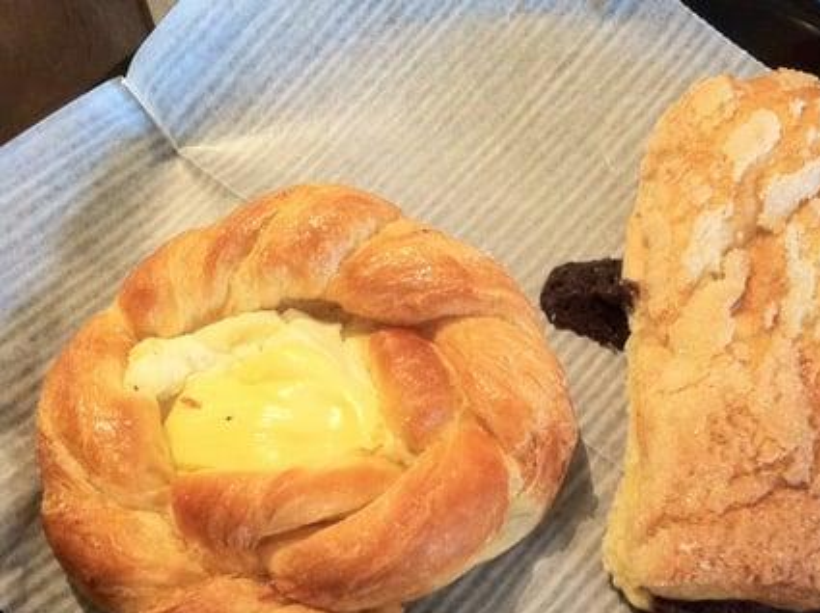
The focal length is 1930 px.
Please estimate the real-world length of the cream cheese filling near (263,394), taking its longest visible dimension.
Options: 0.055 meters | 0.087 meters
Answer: 0.055 meters
